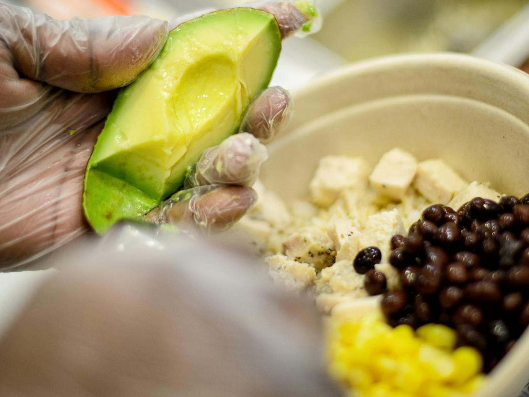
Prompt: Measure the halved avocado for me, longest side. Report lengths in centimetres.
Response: 9.2 centimetres

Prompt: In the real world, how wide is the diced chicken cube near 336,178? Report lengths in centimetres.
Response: 1.6 centimetres

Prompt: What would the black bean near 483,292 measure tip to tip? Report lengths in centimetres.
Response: 1.1 centimetres

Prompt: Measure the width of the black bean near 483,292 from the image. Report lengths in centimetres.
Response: 0.7 centimetres

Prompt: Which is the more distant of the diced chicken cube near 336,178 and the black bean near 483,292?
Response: the diced chicken cube

